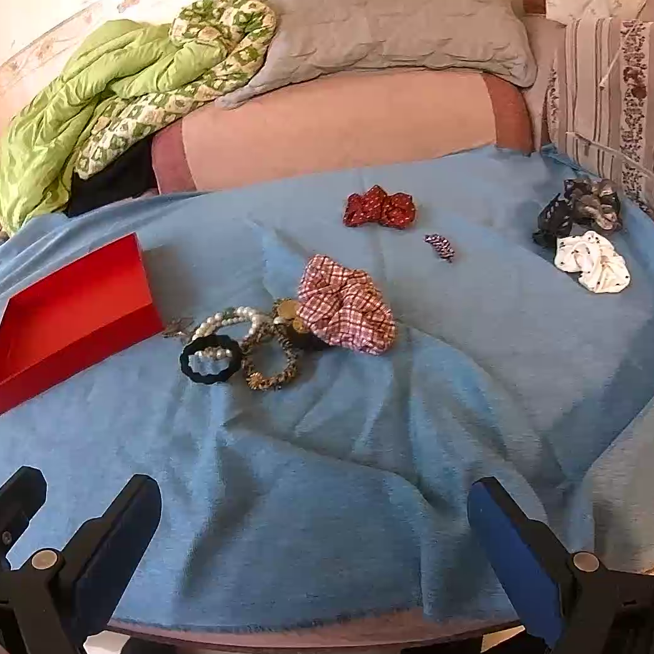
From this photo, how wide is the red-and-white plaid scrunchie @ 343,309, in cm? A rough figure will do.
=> Maybe 8 cm.
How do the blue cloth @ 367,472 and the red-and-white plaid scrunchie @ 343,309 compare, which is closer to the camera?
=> The blue cloth.
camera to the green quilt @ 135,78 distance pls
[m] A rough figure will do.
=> 0.58 m.
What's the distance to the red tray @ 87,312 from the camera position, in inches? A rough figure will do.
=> It's roughly 17 in from the lens.
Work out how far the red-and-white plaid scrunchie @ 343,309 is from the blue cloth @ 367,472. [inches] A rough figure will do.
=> Around 5 in, point to point.
